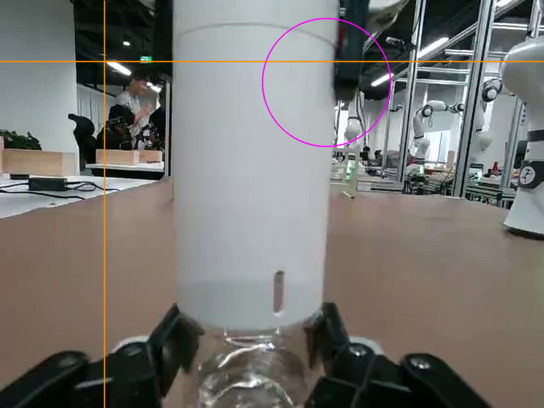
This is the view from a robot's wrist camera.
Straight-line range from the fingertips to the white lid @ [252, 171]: 0.080 m.
